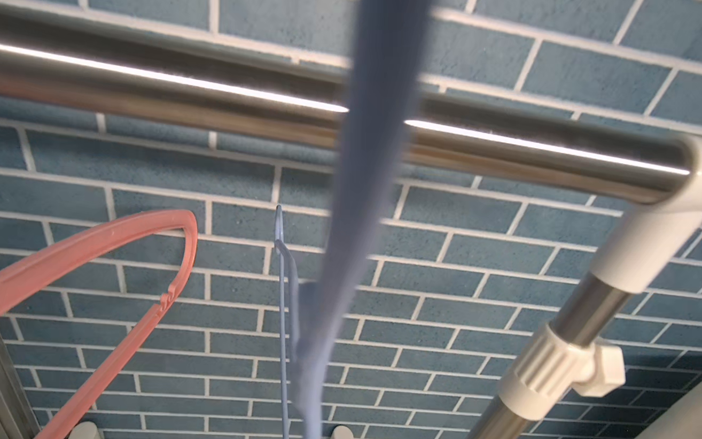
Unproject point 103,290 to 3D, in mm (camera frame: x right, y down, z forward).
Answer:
(-274, 72, 359)

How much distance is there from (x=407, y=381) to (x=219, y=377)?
261mm

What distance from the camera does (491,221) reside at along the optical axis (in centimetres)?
39.5

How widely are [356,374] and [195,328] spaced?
0.223 m

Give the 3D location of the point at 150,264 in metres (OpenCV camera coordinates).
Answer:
(-0.215, 0.045, 0.357)

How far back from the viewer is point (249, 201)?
1.137 feet

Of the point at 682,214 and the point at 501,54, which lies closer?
the point at 682,214

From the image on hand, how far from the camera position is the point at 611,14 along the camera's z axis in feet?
1.054

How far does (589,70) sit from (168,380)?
1.774ft

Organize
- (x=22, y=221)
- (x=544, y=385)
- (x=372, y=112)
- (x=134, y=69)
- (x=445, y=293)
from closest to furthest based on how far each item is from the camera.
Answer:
(x=372, y=112), (x=134, y=69), (x=544, y=385), (x=22, y=221), (x=445, y=293)

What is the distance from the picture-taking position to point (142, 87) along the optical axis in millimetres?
105

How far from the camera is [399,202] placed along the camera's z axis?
0.371m

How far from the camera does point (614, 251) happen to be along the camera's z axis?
17.2cm

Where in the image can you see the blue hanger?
(377, 66)

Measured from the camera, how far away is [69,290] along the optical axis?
35.2cm

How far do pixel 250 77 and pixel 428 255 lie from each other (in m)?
0.324

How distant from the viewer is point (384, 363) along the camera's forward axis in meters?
0.474

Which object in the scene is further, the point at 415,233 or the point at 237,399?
the point at 237,399
